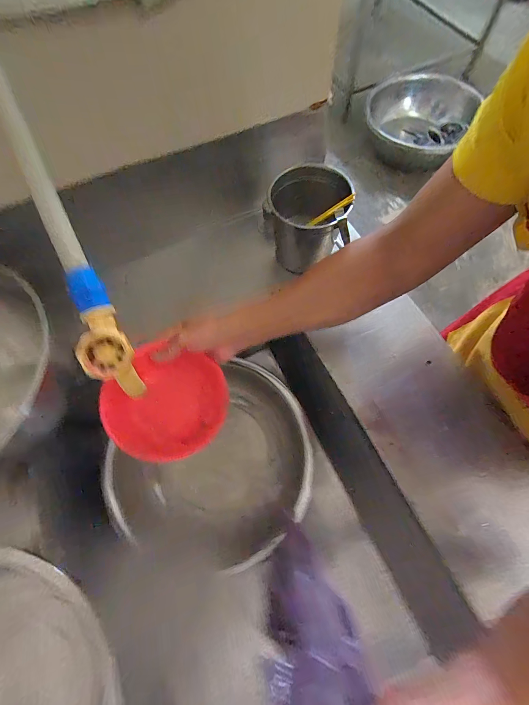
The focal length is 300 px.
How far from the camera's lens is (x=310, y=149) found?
567 millimetres

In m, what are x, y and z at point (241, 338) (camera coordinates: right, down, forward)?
(-0.032, -0.020, 0.428)

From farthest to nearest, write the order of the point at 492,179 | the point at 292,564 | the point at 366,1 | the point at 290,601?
the point at 366,1 → the point at 292,564 → the point at 290,601 → the point at 492,179

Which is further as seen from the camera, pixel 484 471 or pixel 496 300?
pixel 496 300

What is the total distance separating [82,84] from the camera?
446mm

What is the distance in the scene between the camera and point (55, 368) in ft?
1.584

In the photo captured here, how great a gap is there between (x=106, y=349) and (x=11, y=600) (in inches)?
16.10

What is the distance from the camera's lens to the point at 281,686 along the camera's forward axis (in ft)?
0.922

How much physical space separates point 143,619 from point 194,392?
346 mm

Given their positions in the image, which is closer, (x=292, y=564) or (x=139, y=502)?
(x=292, y=564)

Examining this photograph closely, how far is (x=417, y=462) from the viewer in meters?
0.442

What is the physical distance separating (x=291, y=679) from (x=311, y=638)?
0.042 metres

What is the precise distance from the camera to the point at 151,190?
0.503m

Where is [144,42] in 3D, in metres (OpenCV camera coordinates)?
(-0.158, -0.406, 0.390)

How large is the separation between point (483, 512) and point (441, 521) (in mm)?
59

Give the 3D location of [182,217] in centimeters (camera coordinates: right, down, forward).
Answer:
(-15.9, -26.1, 57.5)

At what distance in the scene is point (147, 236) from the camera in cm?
57.7

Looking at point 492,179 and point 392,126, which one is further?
point 392,126

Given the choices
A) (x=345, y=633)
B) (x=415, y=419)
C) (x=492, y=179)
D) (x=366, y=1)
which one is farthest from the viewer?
(x=366, y=1)

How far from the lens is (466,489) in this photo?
1.388 ft

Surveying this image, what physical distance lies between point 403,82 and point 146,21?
218.7cm

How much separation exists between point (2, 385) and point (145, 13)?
1.758 ft

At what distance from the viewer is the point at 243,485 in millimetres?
577
